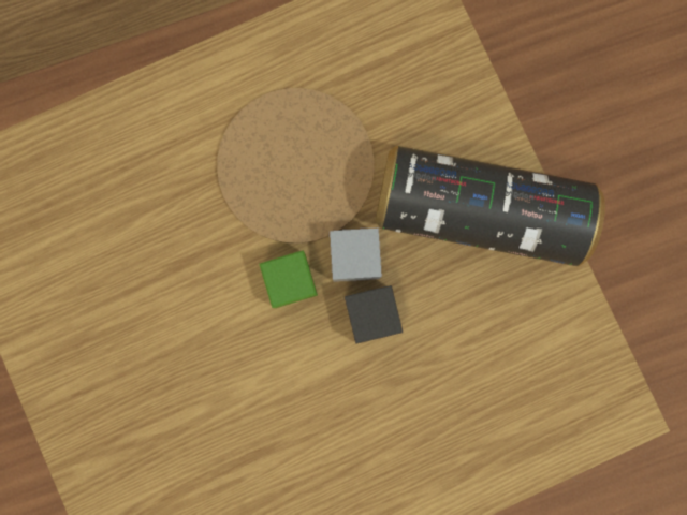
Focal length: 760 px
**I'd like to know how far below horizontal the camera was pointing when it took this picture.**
Approximately 86 deg.

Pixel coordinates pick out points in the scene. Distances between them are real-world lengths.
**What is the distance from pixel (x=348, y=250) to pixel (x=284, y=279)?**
Approximately 4.3 cm.

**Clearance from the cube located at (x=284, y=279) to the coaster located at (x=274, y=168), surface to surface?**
Approximately 0.7 cm.

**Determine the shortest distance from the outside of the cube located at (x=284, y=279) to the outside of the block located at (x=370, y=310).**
Approximately 1.7 cm.

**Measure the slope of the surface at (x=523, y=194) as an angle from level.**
Approximately 14 deg.

